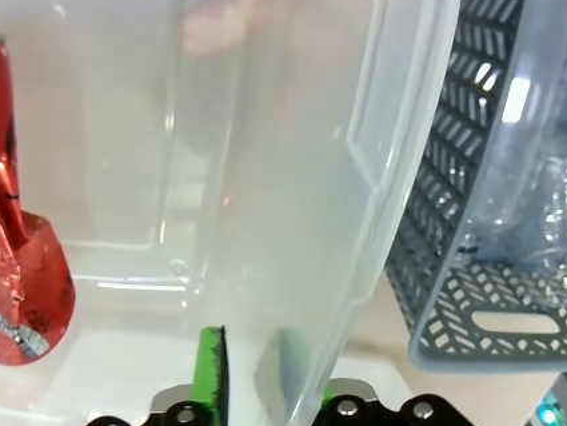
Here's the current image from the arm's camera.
Question: How much further from the camera does pixel (x=458, y=345) appear to be than pixel (x=16, y=20)? (in centimetres)
Answer: 9.9

Question: How far does pixel (x=83, y=110) sit from pixel (x=555, y=366)? (in centimetres)
Answer: 32.2

Question: Can you tell me which is farther away, pixel (x=83, y=110) or pixel (x=403, y=234)?
Answer: pixel (x=403, y=234)

Question: For this image, is the camera closer to pixel (x=135, y=294) or not, when compared with pixel (x=36, y=83)?
Answer: No.

